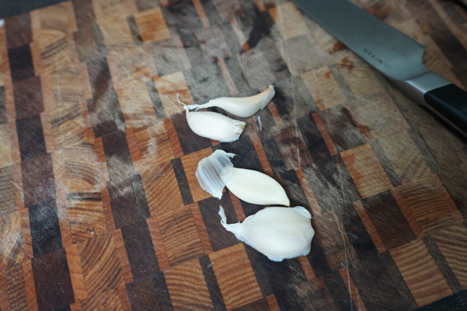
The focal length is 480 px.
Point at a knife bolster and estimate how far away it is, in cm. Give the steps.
Pixel: (421, 85)
Edges: (401, 90), (448, 81)
Apparent size = sqrt((448 - 401)^2 + (90 - 81)^2) = 48 px
Real size ≈ 2.6 cm
Depth = focal length * real size / apparent size = 480 * 2.6 / 48 = 26.0 cm
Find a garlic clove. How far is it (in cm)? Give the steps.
Pixel: (275, 231)
Edges: (222, 226), (313, 235)
Apparent size = sqrt((313 - 222)^2 + (235 - 226)^2) = 91 px
Real size ≈ 4.4 cm
Depth = focal length * real size / apparent size = 480 * 4.4 / 91 = 23.2 cm
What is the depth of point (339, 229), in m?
0.245
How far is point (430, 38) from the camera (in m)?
0.291
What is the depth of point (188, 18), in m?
0.300
